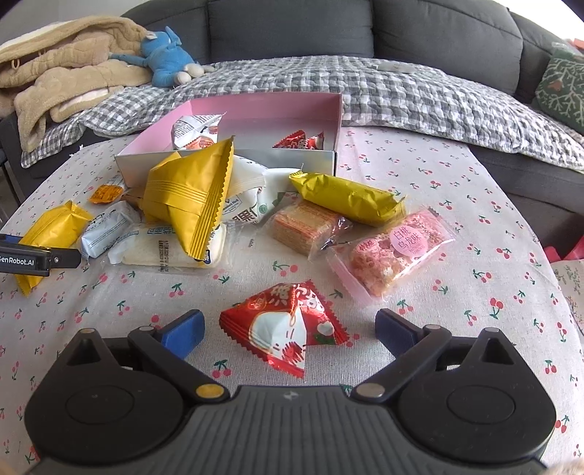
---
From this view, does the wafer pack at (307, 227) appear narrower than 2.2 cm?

No

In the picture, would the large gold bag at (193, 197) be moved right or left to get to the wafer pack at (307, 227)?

right

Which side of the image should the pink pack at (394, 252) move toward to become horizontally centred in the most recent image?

left

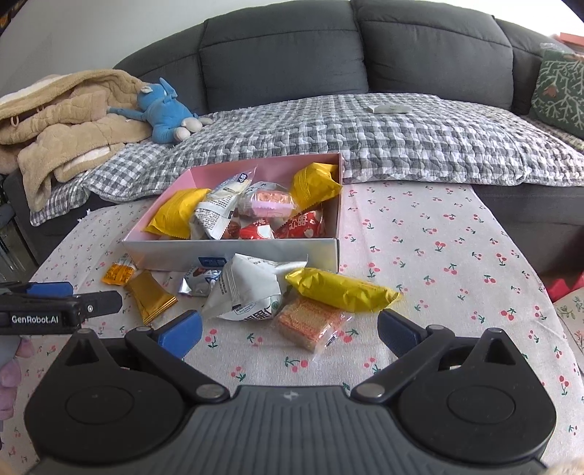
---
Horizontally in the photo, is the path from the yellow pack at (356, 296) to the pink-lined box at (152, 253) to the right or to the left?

left

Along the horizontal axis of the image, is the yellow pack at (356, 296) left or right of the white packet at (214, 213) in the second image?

right

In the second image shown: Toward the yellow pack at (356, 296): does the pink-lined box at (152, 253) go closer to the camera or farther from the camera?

closer

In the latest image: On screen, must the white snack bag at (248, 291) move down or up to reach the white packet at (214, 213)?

up

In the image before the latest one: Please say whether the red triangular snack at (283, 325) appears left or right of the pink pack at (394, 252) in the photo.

left

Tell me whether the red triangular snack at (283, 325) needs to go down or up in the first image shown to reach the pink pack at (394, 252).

up

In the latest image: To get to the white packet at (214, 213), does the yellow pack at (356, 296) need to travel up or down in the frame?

up

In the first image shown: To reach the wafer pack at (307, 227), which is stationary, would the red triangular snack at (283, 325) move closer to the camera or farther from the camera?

farther

